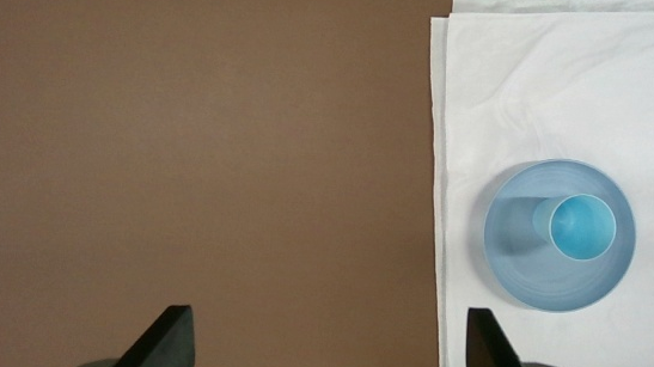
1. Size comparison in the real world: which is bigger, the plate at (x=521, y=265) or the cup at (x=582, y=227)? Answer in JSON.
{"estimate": "plate"}
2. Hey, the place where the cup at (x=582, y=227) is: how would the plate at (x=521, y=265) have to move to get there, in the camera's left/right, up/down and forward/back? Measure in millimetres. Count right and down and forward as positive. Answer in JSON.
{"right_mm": 63, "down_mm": -56, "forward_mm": -36}
